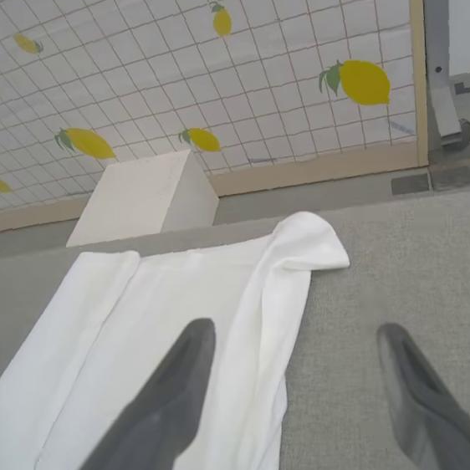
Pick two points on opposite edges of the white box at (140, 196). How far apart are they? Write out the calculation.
Actual span ≈ 25.5 cm
Edges: (87, 204), (211, 186)
Span in the image = √((211 − 87)² + (204 − 186)²) = 125 px
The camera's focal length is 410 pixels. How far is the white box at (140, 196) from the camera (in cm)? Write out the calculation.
Distance from the camera = focal length × actual span / span in the image = 410 × 25.5 / 125 = 83.6 cm
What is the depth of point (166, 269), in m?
0.348
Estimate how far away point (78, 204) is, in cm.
102.6
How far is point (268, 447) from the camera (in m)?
0.228
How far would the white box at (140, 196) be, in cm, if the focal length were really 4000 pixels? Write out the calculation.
Distance from the camera = focal length × actual span / span in the image = 4000 × 25.5 / 125 = 816.0 cm
